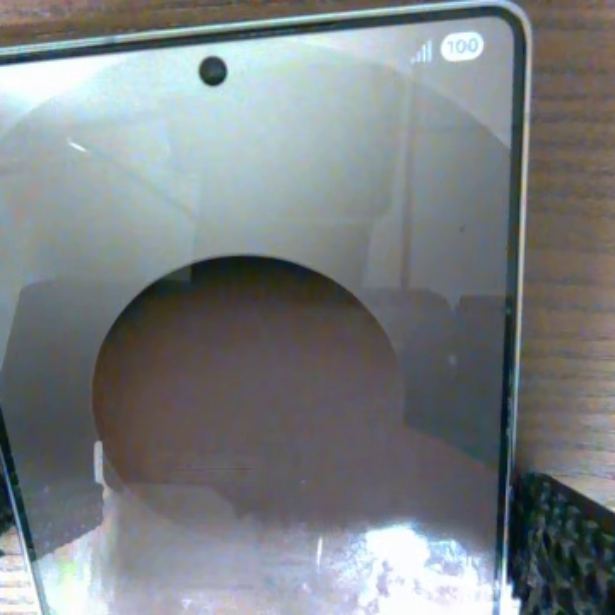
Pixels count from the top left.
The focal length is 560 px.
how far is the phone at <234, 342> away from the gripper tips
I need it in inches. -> 1.2in
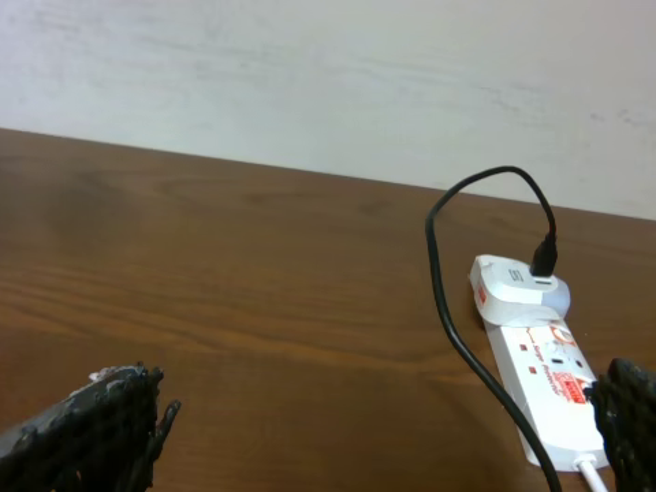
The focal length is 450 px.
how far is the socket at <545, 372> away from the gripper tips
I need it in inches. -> 10.0in
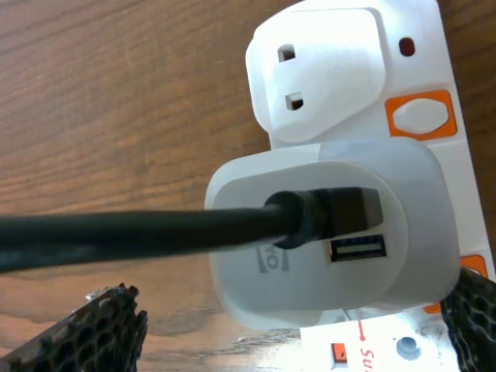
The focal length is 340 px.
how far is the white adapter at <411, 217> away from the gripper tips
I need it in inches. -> 1.8in
